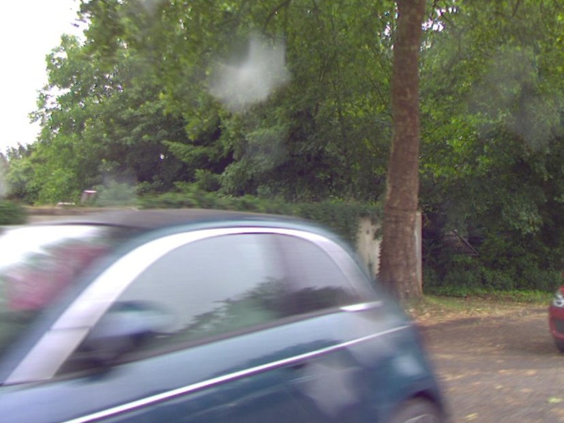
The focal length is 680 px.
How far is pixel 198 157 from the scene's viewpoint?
2753cm

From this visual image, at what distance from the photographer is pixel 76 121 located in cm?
3570

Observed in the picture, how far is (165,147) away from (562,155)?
759 inches

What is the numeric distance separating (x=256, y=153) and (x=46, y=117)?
48.3 feet

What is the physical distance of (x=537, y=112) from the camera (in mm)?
19223

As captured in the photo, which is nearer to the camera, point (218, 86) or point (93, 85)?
point (218, 86)

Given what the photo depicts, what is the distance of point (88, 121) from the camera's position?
30654 millimetres

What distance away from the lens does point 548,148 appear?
19.4 m

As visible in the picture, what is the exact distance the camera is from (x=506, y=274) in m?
21.0

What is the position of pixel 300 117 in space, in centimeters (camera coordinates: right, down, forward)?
(57, -315, 2385)

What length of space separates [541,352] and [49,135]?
32.0m

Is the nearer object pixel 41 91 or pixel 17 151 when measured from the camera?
pixel 41 91

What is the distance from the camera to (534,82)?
19349 millimetres

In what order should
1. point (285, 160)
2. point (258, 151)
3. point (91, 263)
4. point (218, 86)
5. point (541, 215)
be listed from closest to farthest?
1. point (91, 263)
2. point (218, 86)
3. point (541, 215)
4. point (258, 151)
5. point (285, 160)

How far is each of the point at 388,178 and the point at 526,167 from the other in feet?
29.0

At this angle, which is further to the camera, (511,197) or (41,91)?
(41,91)

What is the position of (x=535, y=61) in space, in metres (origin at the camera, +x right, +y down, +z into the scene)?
(6.76, -3.90, 19.24)

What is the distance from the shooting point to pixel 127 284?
3658mm

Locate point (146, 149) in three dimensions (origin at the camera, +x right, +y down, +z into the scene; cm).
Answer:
(-656, -289, 3191)

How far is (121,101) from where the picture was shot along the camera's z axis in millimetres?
31567

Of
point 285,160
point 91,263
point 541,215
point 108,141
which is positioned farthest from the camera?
point 108,141

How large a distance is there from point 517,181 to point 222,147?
1189cm

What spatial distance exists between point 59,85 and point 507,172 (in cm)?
2491
